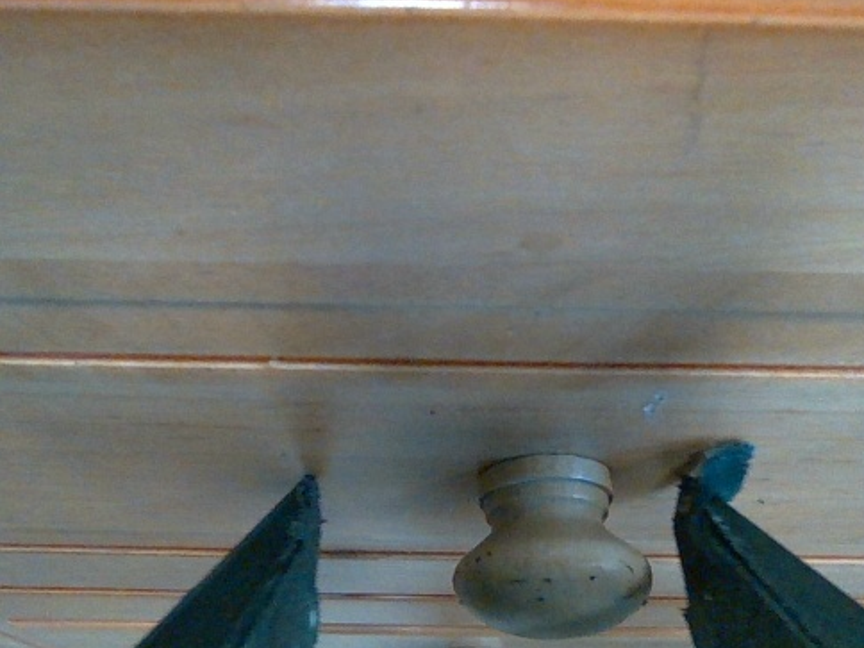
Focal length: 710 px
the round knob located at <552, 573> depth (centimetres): 8.3
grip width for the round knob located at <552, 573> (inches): 0.8
